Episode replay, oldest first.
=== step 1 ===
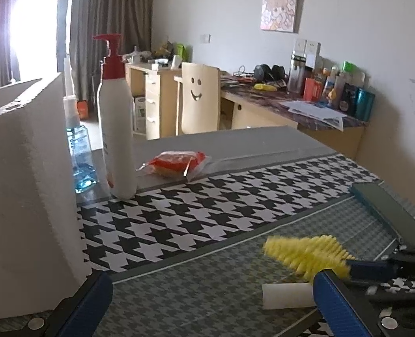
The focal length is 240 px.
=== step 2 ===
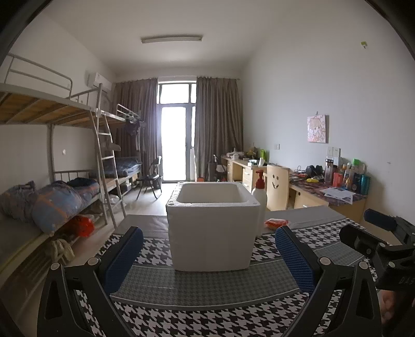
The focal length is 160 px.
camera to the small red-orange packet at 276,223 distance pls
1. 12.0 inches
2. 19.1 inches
2
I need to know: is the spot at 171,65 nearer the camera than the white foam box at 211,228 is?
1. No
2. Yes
1
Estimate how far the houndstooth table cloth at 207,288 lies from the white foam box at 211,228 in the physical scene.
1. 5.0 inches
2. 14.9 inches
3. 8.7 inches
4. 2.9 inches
1
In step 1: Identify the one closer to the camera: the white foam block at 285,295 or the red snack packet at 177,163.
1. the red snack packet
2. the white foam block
2
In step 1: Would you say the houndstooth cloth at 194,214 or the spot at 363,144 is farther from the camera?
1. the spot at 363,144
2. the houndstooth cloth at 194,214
1
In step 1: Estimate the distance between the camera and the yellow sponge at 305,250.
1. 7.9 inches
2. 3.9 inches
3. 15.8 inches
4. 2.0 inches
1
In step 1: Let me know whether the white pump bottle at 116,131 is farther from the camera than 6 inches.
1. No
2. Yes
2
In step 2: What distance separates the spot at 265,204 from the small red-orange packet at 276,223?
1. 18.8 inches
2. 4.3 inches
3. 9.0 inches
2
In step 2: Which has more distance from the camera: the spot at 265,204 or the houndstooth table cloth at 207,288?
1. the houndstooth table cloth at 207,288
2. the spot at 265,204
2
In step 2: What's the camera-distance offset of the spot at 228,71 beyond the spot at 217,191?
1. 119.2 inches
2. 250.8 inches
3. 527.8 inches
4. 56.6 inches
1
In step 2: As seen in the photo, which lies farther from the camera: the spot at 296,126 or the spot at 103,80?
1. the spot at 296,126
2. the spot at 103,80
2
